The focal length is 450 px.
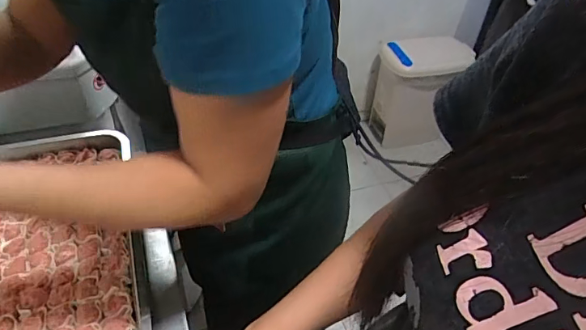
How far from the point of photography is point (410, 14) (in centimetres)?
173.6

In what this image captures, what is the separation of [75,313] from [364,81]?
1573 millimetres

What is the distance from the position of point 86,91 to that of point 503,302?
0.834 m

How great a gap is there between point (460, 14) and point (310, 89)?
1496 millimetres

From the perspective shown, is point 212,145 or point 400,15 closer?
point 212,145

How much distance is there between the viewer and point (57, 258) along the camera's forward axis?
1.837 feet

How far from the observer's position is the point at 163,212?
0.393 m

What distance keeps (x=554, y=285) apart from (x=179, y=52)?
28.4 cm

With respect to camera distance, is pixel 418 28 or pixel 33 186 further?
pixel 418 28

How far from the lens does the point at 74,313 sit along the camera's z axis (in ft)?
1.662

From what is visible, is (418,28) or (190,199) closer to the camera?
(190,199)

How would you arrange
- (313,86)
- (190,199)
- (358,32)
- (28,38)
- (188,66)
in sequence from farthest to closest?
1. (358,32)
2. (28,38)
3. (313,86)
4. (190,199)
5. (188,66)

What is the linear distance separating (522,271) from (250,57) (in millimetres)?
238

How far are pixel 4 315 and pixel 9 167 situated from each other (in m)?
0.225

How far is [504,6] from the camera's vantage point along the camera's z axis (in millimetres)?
1735

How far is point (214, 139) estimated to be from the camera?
36.2 centimetres

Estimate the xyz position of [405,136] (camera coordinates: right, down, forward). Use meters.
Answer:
(0.471, -0.120, 1.886)

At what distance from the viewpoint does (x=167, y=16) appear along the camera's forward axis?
1.115 ft

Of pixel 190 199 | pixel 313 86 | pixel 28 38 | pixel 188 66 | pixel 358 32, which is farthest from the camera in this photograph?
pixel 358 32

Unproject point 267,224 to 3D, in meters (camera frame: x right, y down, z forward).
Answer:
(-0.034, 0.079, 0.599)

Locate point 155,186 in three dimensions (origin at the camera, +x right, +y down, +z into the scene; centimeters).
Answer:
(-11.9, 1.9, 39.3)

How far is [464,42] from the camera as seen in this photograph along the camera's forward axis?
1.813 m

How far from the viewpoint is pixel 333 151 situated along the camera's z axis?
58.9cm
